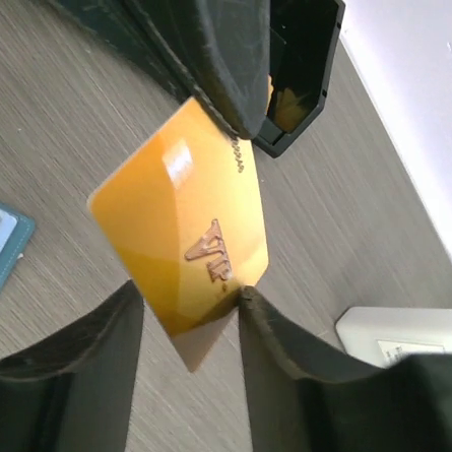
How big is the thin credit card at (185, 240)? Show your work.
True span ≈ 5.0 cm
Edges: (137, 287), (255, 172)
Span in the image = √((255 − 137)² + (287 − 172)²) = 165 px
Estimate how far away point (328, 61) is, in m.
0.40
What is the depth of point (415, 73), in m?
0.55
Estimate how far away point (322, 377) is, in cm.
6.3
